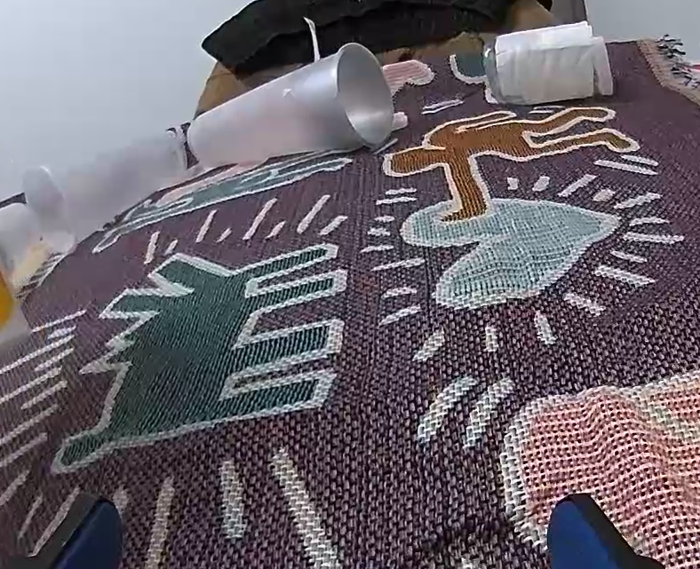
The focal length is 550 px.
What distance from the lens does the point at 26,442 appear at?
0.722ft

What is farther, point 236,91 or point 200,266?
point 236,91

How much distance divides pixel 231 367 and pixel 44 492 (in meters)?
0.10

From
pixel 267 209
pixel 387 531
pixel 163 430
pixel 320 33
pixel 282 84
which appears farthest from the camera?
pixel 320 33

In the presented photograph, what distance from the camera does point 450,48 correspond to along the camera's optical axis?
25.57 inches

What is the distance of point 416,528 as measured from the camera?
0.14 metres

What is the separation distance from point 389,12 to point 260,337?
23.94 inches

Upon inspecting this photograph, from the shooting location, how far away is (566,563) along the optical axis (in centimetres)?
9.5

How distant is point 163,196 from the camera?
486 mm

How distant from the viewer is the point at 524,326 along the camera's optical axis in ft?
0.65

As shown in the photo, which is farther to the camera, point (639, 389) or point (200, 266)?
point (200, 266)

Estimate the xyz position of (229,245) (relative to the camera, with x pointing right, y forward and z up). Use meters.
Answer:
(-0.075, 0.339, 0.025)

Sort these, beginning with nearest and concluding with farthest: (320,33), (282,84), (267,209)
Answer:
(267,209)
(282,84)
(320,33)

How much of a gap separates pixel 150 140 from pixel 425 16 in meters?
0.40

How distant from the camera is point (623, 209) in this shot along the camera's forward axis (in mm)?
253

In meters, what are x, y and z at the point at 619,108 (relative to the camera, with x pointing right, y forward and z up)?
(0.213, 0.383, 0.145)

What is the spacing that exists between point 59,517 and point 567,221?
258 mm

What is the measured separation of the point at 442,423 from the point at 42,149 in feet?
7.02

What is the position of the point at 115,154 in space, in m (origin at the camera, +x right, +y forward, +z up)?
(-0.218, 0.472, 0.126)

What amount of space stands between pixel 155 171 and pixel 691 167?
454mm

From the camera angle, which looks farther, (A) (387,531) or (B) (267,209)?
(B) (267,209)

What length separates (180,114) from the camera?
70.37 inches

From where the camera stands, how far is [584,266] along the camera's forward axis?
218 millimetres
